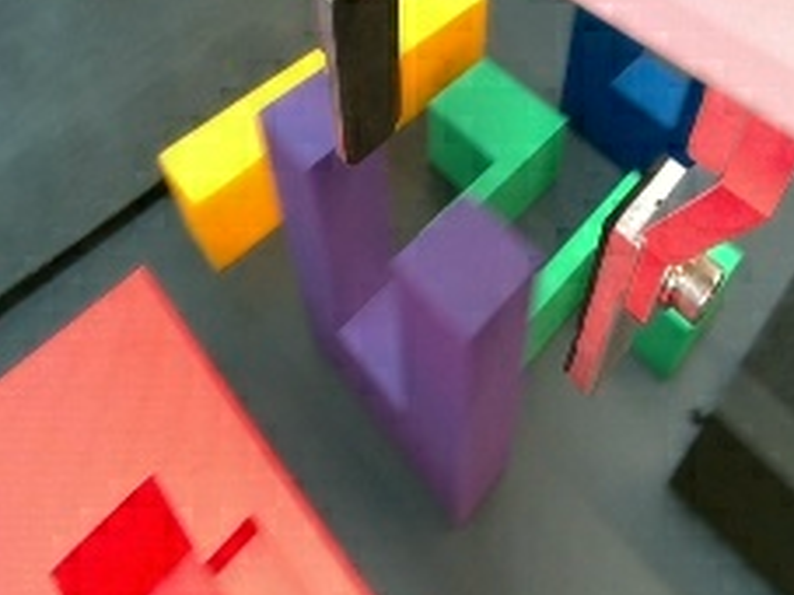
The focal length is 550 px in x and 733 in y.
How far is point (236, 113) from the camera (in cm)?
28.2
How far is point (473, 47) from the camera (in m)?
0.34
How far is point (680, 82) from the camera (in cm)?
29.2
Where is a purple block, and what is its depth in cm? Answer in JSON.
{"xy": [341, 236], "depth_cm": 19.7}
